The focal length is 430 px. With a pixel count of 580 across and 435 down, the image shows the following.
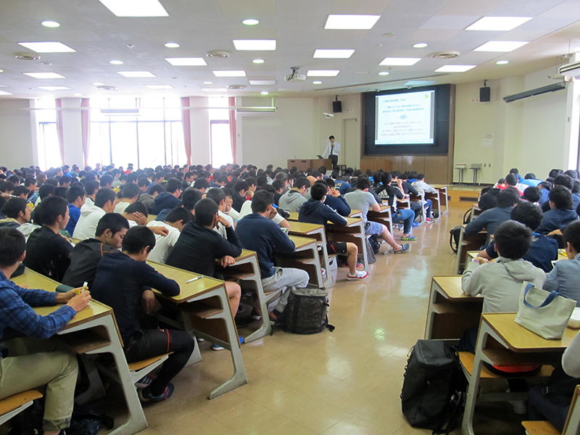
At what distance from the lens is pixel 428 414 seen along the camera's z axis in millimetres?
2330

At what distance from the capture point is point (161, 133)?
16656 mm

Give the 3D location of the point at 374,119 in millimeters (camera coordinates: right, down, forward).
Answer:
(2920, -3397, 14727)

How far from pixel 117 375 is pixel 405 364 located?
1945mm

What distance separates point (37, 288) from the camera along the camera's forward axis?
2441mm

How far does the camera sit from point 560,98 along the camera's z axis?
32.1ft

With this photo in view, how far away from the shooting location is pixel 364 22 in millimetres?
6340

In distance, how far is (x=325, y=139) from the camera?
52.5 ft

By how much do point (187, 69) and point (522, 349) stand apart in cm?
959

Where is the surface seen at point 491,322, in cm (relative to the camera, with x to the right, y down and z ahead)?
(95, 50, 201)

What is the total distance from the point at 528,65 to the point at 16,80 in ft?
41.9

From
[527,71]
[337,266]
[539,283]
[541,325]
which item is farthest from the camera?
[527,71]

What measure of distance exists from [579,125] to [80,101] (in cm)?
1555

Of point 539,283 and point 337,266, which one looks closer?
point 539,283

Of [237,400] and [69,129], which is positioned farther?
[69,129]

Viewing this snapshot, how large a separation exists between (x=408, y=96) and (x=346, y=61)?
17.1ft

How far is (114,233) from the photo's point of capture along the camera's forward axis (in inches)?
104

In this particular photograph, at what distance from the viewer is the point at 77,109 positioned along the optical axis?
1570 cm

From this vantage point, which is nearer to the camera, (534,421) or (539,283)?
(534,421)

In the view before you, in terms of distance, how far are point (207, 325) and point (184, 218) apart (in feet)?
3.36

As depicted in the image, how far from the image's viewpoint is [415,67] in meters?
10.1

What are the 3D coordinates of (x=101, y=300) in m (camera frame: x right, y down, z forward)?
(-1.04, 0.46, 2.36)

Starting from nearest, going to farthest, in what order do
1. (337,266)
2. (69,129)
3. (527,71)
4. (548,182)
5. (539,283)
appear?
(539,283)
(337,266)
(548,182)
(527,71)
(69,129)
